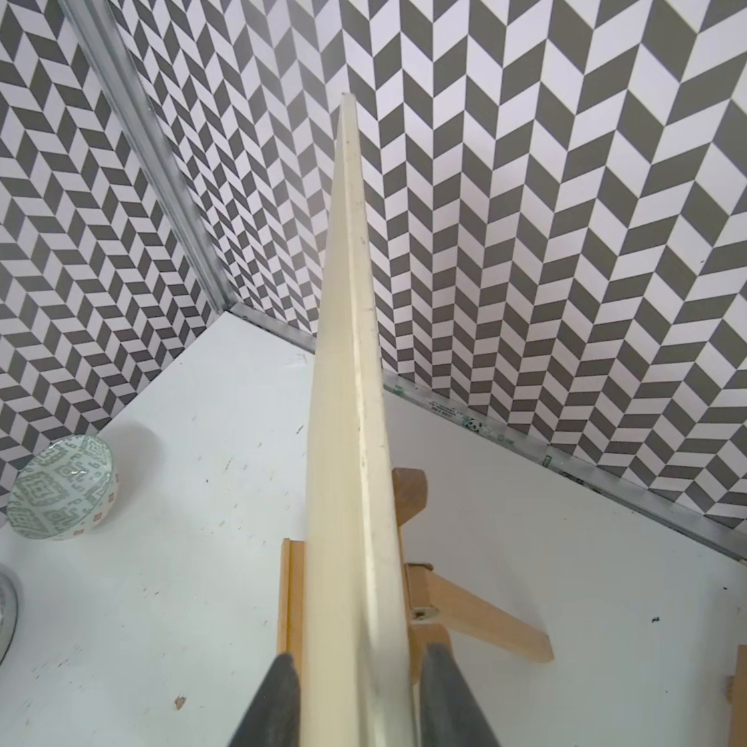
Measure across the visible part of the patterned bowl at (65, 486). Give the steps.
Physical size ~ 11.8 cm
Edge pixels: (62, 439), (62, 539)
Apparent size = 539 - 439 = 100 px
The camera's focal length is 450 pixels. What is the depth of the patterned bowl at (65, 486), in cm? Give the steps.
Depth = focal length * physical size / apparent size = 450 * 11.8 / 100 = 53.1 cm
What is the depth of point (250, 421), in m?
0.569
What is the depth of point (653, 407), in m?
0.356
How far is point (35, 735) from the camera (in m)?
0.404
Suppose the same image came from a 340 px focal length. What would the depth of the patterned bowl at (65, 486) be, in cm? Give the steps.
Depth = focal length * physical size / apparent size = 340 * 11.8 / 100 = 40.1 cm
